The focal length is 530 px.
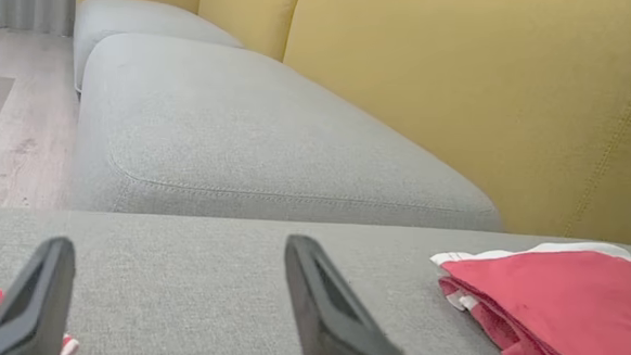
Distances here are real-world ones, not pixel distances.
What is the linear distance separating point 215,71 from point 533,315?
896 mm

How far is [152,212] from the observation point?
575 millimetres

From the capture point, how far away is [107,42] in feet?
4.401

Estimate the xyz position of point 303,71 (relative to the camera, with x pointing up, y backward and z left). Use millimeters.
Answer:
(301, -1572, 40)

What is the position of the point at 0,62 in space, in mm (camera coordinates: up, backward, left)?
(556, -2253, 1454)

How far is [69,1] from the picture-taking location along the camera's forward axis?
3219 millimetres

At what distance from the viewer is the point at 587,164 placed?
80.2cm

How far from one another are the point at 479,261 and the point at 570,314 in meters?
0.060

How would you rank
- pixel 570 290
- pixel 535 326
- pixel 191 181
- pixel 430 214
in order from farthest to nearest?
pixel 430 214, pixel 191 181, pixel 570 290, pixel 535 326

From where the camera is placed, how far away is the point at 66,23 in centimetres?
323.4

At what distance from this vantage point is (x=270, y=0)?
183.1cm

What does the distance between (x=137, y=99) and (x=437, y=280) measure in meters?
0.572

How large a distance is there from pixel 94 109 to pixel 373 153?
46.2 centimetres

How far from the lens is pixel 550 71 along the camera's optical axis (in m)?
0.858

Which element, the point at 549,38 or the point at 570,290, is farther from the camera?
the point at 549,38

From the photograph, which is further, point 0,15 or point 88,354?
point 0,15

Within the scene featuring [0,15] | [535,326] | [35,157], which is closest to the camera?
[535,326]

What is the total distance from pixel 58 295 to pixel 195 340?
0.637ft

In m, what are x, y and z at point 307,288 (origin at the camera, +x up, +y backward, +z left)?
(-0.019, -0.094, 0.001)

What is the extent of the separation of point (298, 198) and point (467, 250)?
0.218 m

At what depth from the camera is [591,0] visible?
0.835 m

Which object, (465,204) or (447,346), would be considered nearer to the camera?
(447,346)

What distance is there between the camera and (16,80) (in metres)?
2.005
